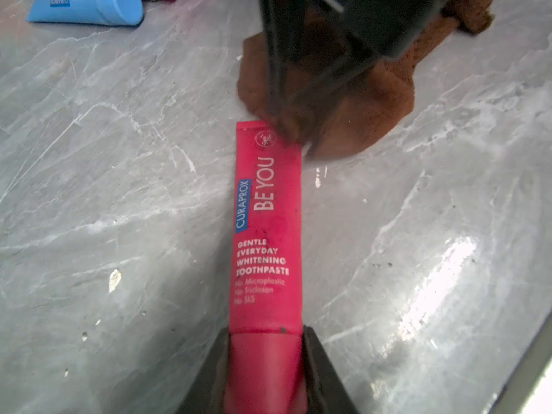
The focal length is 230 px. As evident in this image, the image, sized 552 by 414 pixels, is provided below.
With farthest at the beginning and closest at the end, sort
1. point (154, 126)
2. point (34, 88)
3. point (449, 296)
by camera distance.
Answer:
point (34, 88) > point (154, 126) > point (449, 296)

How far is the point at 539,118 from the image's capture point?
5.35 inches

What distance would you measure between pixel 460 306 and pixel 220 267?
5.14 inches

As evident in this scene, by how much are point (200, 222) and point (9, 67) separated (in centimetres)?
27.8

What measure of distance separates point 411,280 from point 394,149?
73 millimetres

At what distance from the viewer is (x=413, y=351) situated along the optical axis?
116mm

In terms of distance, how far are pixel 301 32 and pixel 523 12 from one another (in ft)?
0.531

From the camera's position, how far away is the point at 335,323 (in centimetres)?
12.5

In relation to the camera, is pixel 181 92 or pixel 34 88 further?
pixel 34 88

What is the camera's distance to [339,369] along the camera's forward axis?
119 millimetres

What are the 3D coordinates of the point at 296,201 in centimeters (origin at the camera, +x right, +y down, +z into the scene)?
(1.1, -0.2, 12.5)

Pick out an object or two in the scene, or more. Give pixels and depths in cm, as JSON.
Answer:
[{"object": "red toothpaste tube", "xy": [265, 222], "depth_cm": 11.1}, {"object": "grey marble table", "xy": [93, 179], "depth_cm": 17.7}, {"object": "cloth", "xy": [355, 117], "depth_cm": 13.0}]

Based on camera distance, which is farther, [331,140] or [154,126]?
[154,126]

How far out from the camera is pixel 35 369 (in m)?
0.146

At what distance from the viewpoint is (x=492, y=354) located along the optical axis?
0.363 feet

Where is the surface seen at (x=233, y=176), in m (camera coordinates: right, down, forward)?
(-0.029, -0.020, 0.158)

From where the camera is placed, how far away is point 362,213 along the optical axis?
0.138 metres

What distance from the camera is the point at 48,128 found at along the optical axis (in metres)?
0.200
